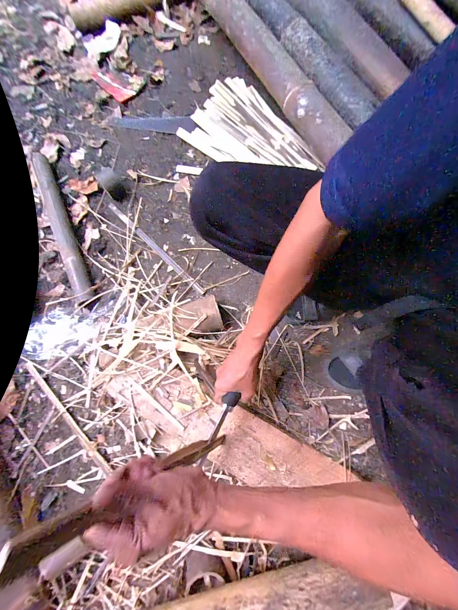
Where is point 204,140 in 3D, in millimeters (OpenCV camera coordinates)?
(-73, -495, 723)

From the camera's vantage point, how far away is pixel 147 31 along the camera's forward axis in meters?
0.884

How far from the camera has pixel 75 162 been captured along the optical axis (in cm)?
73.7

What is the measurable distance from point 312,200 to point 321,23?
2.507 ft

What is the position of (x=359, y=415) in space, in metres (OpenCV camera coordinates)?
(0.292, 0.248, 0.536)

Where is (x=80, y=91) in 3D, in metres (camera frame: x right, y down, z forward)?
(-0.490, -0.706, 0.791)

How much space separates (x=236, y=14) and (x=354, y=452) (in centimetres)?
118.6

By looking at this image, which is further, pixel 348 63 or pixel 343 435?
pixel 348 63

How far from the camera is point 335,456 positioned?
1.661ft

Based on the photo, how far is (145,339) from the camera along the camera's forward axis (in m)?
0.521

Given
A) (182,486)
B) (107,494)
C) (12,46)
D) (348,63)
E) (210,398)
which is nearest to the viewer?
(107,494)

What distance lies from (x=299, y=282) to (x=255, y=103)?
2.181 ft

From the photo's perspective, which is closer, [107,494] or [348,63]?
[107,494]

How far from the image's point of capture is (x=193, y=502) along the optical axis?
0.226 metres

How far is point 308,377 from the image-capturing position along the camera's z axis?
0.569 metres

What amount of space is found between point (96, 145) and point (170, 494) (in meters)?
0.923

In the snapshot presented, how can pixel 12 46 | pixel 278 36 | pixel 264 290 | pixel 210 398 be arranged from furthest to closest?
pixel 12 46 > pixel 278 36 > pixel 210 398 > pixel 264 290

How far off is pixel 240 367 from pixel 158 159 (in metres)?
0.682

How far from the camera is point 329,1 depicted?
0.641 metres

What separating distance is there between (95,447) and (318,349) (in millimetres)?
553

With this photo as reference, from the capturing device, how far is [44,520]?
0.484 m

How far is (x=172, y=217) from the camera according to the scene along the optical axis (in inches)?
26.93

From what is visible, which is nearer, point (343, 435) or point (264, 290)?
point (264, 290)
